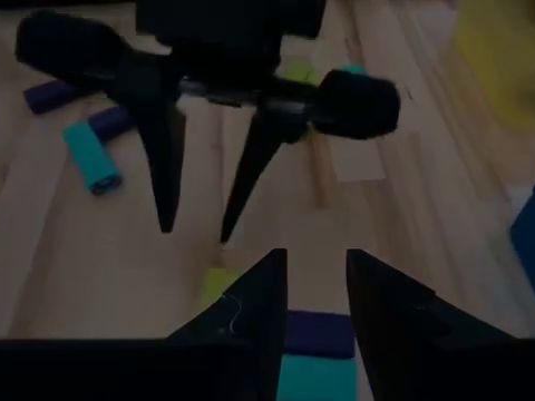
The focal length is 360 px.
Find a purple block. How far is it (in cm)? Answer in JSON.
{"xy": [320, 332], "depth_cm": 22.1}
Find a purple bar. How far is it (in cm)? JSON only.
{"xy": [50, 95], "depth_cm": 34.2}
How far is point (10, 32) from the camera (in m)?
0.43
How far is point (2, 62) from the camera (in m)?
0.39
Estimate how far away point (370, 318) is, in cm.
8.3
